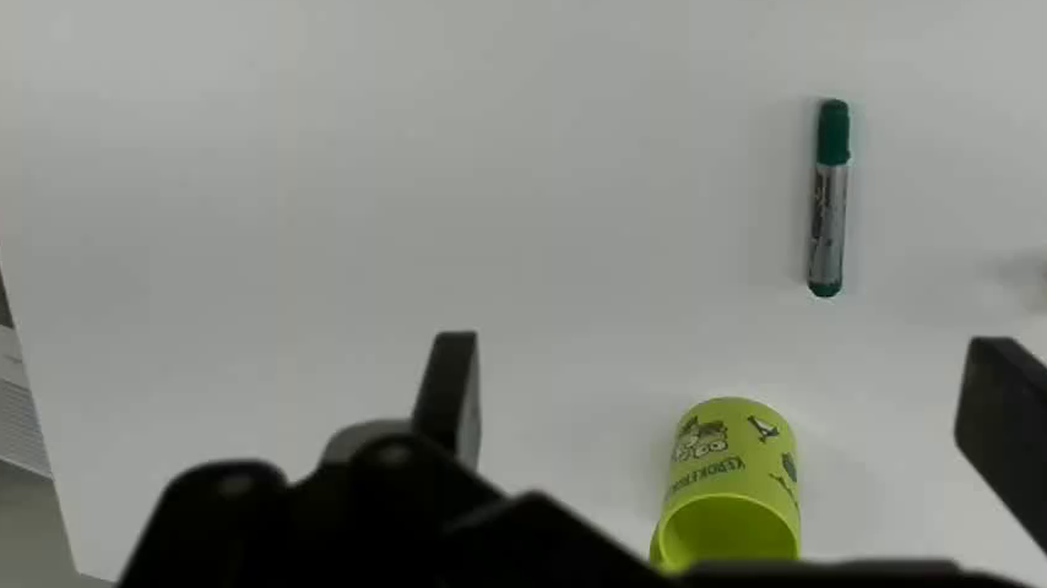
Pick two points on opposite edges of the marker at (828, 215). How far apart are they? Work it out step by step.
Real size ≈ 11.9 cm
Endpoints: (823, 297), (836, 99)
Apparent size = √((836 − 823)² + (297 − 99)²) = 198 px
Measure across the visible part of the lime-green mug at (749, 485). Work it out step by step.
Real size ≈ 8.0 cm
Endpoints: (667, 485), (796, 485)
Apparent size = 796 − 667 = 129 px
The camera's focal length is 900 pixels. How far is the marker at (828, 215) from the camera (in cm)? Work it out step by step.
Distance = focal length × real size ÷ apparent size = 900 × 11.9 ÷ 198 = 54.1 cm
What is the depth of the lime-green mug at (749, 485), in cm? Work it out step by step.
Distance = focal length × real size ÷ apparent size = 900 × 8.0 ÷ 129 = 55.8 cm
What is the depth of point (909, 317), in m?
0.554
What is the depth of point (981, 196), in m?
0.508
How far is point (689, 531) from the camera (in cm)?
58.2
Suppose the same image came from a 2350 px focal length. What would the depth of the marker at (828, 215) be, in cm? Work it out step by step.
Distance = focal length × real size ÷ apparent size = 2350 × 11.9 ÷ 198 = 141.2 cm
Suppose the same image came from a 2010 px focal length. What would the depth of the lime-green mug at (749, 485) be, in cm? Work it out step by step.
Distance = focal length × real size ÷ apparent size = 2010 × 8.0 ÷ 129 = 124.7 cm
